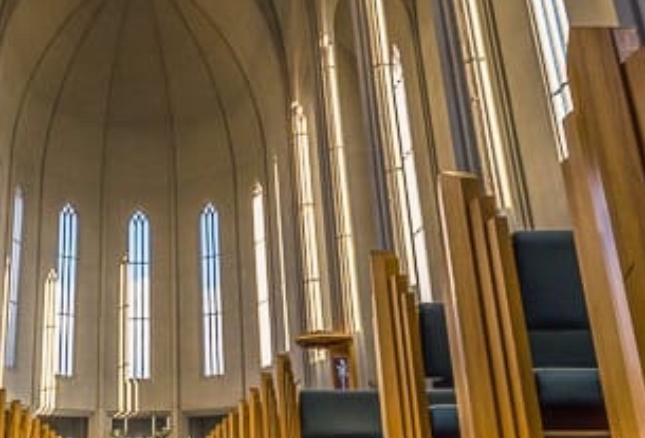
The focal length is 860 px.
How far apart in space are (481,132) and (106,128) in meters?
13.7

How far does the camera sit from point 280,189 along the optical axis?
17568 mm

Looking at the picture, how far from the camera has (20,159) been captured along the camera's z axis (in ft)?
59.3

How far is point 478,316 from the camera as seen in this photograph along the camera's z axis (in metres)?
2.78

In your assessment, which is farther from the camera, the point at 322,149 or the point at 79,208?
the point at 79,208

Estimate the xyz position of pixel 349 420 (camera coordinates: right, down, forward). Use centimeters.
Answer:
(13, 116, 529)

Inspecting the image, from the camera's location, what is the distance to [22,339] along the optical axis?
17471mm

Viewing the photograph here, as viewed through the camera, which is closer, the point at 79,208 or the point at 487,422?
the point at 487,422

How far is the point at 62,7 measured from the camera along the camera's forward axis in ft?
57.4

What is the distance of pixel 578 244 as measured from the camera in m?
2.35

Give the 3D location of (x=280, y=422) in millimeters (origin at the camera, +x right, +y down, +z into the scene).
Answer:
(-250, 1092, 4826)

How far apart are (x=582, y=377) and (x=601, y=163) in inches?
32.2

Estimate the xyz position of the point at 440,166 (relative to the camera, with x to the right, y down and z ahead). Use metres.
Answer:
(1.72, -0.83, 13.55)

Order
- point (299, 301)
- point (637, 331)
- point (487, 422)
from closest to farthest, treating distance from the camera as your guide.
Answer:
point (637, 331) → point (487, 422) → point (299, 301)

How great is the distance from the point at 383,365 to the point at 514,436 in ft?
3.32

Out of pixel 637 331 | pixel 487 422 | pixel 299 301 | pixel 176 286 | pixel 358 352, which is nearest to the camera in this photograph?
pixel 637 331

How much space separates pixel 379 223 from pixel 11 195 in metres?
9.75

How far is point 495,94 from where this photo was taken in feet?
36.7

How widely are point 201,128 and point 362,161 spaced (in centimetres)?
522

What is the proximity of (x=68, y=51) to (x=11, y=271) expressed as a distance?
5.21 m

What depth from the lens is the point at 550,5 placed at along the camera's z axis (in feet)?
34.2

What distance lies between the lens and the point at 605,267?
2202mm

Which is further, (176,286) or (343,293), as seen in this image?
(176,286)
